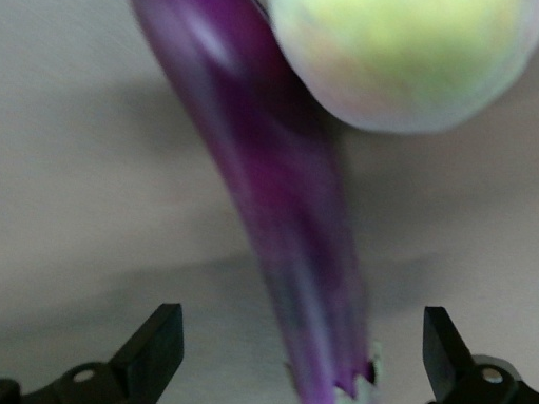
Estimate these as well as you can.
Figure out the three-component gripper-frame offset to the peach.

Move 0.028 m right, 0.102 m up and 0.065 m back.

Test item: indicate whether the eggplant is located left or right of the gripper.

The eggplant? left.

